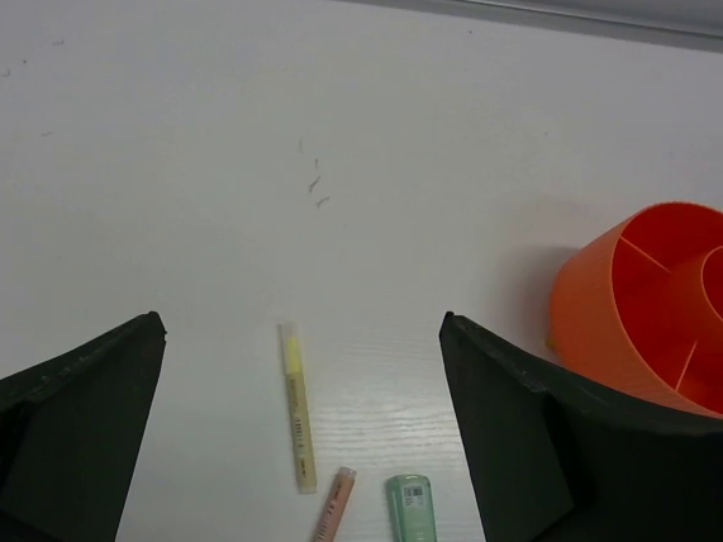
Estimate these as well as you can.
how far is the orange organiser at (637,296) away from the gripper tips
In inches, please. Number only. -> 11.8
